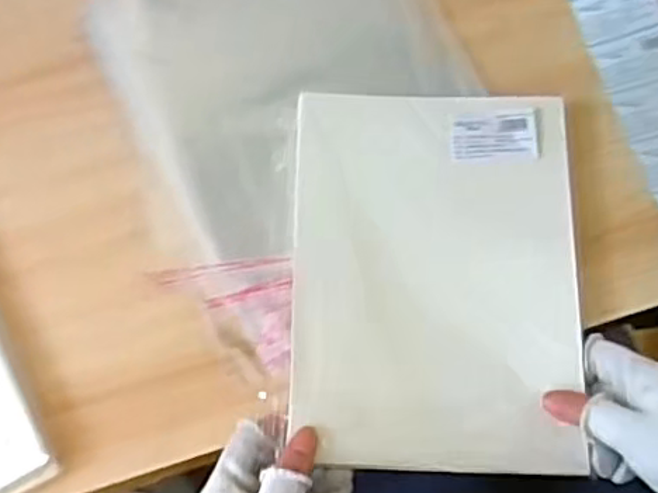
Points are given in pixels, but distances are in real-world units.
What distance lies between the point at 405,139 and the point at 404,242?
0.244 feet

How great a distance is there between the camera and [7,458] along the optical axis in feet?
1.583

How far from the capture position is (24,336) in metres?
0.524

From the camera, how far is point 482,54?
59.4 cm

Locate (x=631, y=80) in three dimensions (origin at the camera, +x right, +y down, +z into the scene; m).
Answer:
(0.222, -0.121, 0.584)

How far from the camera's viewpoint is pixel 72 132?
0.581 metres

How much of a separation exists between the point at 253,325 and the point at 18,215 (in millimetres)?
184

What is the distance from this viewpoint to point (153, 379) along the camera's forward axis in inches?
20.71

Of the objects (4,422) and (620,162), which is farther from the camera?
(620,162)

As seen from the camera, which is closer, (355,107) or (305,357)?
(305,357)

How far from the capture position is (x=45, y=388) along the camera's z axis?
517 mm

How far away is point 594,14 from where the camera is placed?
605 mm

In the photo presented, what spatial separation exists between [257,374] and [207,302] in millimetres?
58

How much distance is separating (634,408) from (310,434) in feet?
0.635

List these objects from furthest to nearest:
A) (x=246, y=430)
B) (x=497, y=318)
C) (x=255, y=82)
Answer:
(x=255, y=82) > (x=497, y=318) > (x=246, y=430)

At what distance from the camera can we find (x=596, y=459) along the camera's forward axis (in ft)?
1.598

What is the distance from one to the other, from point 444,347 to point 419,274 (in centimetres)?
5.2

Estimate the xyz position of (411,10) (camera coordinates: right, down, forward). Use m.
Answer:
(0.063, -0.179, 0.607)

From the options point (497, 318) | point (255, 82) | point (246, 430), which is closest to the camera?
point (246, 430)

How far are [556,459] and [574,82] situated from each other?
27.0cm

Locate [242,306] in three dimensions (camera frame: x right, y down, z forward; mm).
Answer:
(-58, 41, 533)

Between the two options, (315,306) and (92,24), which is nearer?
(315,306)

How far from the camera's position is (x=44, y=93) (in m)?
0.591
